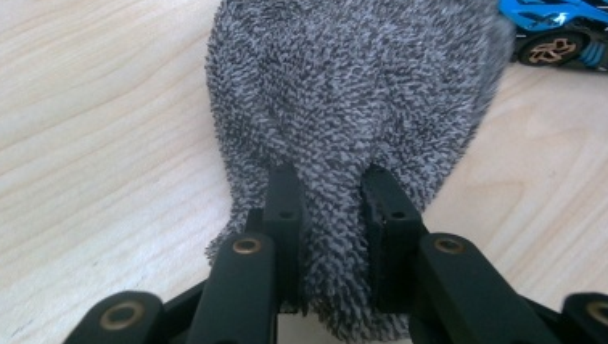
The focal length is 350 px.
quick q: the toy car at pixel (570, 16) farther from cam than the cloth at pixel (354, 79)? Yes
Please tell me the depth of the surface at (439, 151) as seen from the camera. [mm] Roughly 108 mm.
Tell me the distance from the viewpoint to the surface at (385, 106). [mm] About 111 mm.
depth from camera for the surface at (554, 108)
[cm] About 15.8 cm from the camera.
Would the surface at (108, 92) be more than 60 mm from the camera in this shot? Yes
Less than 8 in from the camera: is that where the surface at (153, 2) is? Yes
